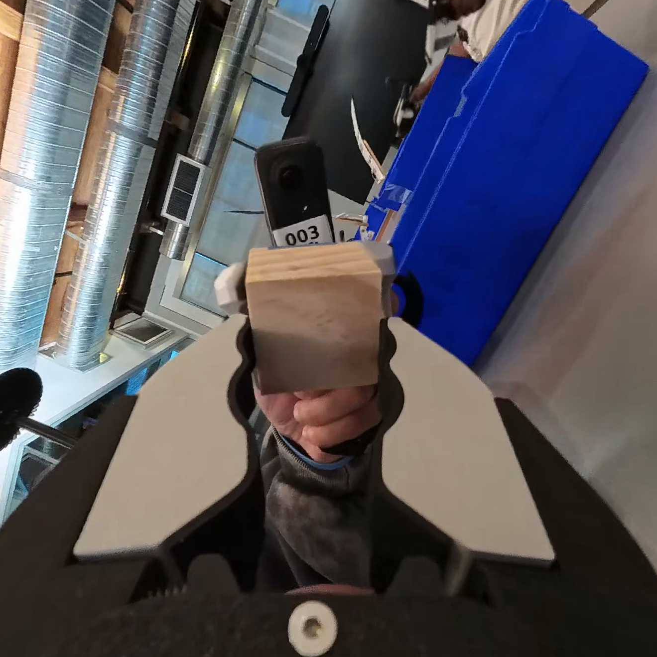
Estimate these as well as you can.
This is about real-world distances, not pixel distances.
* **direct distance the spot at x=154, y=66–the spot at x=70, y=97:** 30.7 inches
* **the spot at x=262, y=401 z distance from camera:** 10.9 inches
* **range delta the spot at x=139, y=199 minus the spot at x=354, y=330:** 135.5 inches
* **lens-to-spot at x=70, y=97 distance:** 99.4 inches
